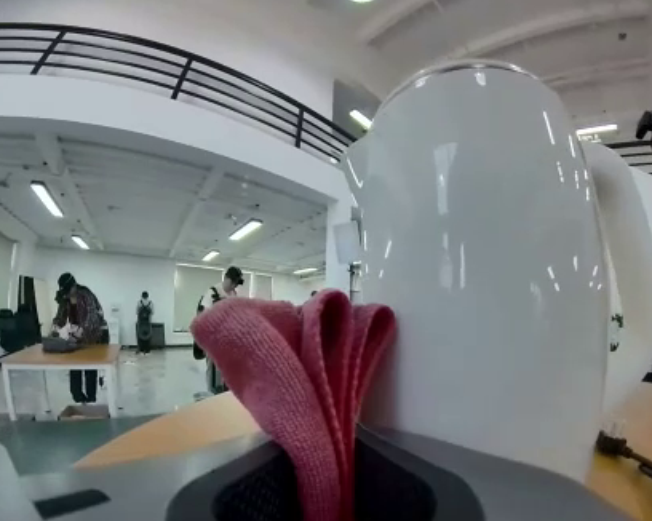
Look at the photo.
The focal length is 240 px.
Between the spot at (282, 109) and the spot at (187, 189), what's the distance, in centimetres?
Answer: 167 centimeters
Between the spot at (298, 163) and the spot at (136, 194), what's the distance, in centimetres?
Answer: 246 centimeters
Between the spot at (315, 170) and the spot at (299, 111), what's the distance, in centimetres?
Answer: 97 centimeters
